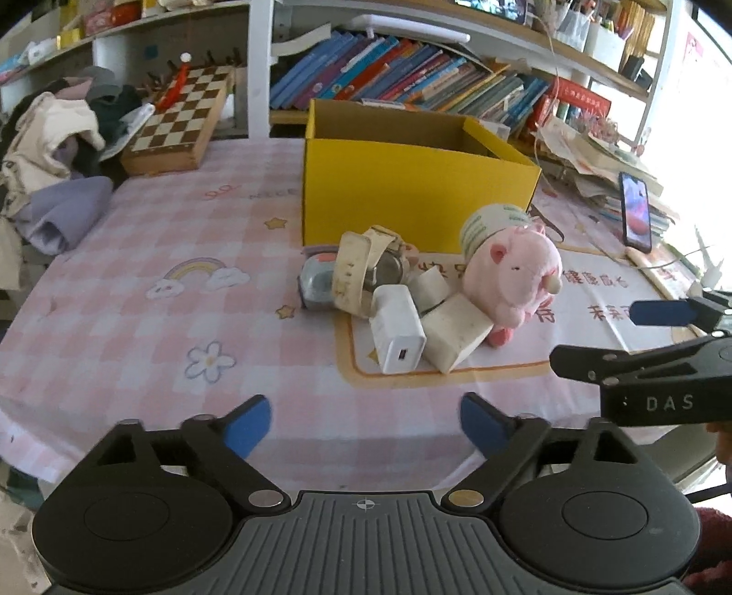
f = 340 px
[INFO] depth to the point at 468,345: 9.3 inches
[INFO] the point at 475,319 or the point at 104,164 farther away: the point at 104,164
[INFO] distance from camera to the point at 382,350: 9.1 inches
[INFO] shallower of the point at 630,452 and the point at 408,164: the point at 630,452
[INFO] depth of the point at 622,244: 19.3 inches
